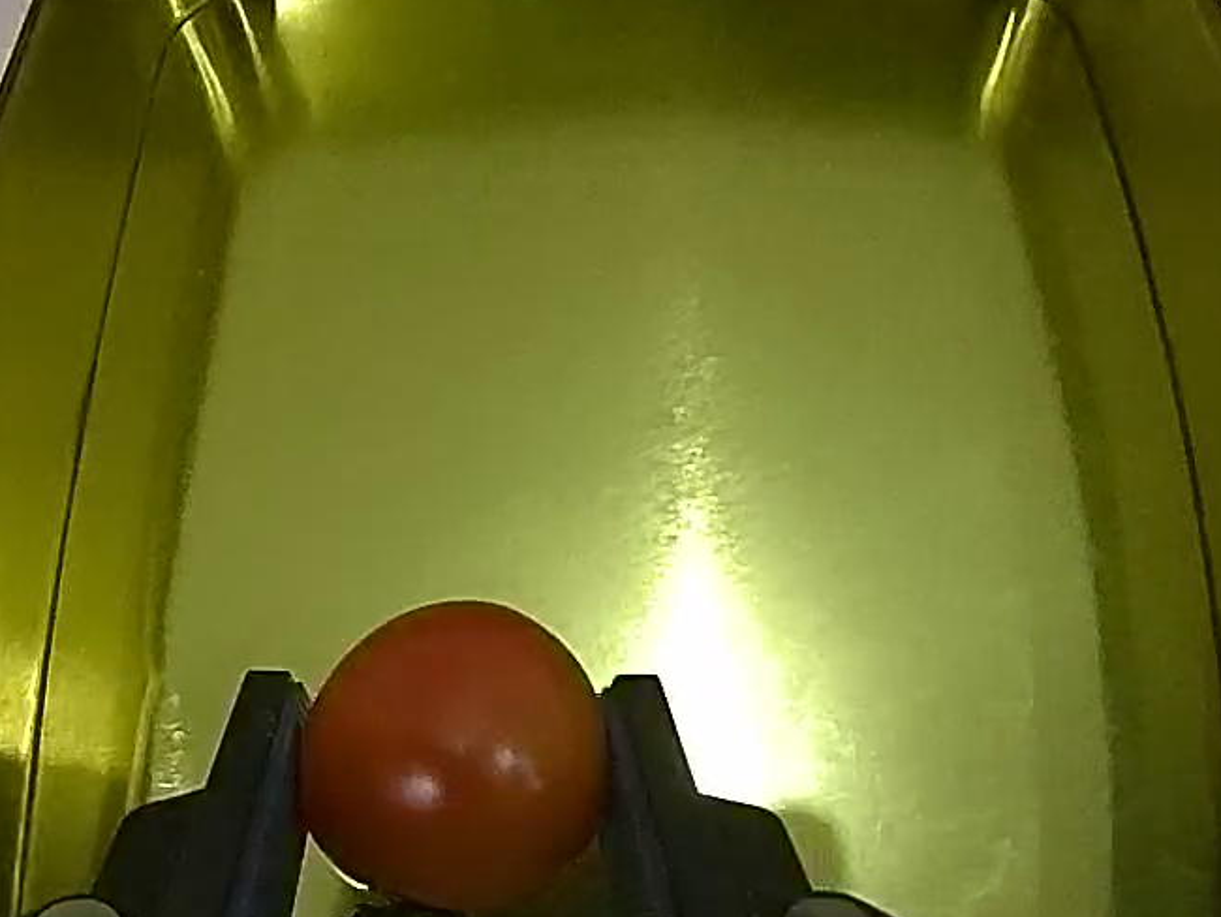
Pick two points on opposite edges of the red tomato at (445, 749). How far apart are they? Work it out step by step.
True size ~ 3.0 cm
Edges: (401, 616), (499, 910)
Apparent size = sqrt((499 - 401)**2 + (910 - 616)**2) = 310 px
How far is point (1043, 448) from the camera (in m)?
0.159
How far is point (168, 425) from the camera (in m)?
0.178
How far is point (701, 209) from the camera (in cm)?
18.3
